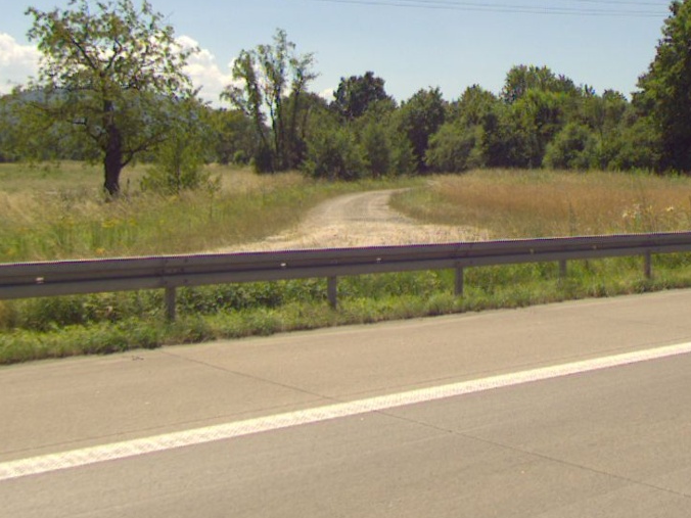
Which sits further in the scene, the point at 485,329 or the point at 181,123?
the point at 181,123

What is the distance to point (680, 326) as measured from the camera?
403 inches

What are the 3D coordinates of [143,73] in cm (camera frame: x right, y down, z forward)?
(-891, -789, 4464)

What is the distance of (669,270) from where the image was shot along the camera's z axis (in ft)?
56.1

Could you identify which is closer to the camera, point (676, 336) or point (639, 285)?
point (676, 336)

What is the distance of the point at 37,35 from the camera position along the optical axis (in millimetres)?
44196

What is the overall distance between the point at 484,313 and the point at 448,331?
138cm

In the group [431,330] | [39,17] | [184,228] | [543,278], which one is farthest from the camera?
[39,17]

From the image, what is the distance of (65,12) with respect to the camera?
136 ft

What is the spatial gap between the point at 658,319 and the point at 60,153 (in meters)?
40.6

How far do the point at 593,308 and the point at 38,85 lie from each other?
35.2 meters

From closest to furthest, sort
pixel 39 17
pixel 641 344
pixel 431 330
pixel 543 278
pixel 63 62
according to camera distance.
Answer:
1. pixel 641 344
2. pixel 431 330
3. pixel 543 278
4. pixel 39 17
5. pixel 63 62

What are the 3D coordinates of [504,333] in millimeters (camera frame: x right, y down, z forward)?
(1533, 687, 9794)

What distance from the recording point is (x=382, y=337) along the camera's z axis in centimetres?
952

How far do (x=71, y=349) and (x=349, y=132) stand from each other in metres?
69.4

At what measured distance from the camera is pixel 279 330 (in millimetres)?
10095

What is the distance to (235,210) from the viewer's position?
32.6m

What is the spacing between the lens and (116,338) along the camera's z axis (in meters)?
9.11

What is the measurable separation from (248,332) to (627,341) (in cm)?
356

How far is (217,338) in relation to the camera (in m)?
9.59

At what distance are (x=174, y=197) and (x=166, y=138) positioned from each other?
25.2 feet

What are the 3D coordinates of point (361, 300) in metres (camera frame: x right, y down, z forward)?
(0.19, 0.47, 11.88)

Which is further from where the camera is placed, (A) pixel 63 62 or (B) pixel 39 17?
(A) pixel 63 62
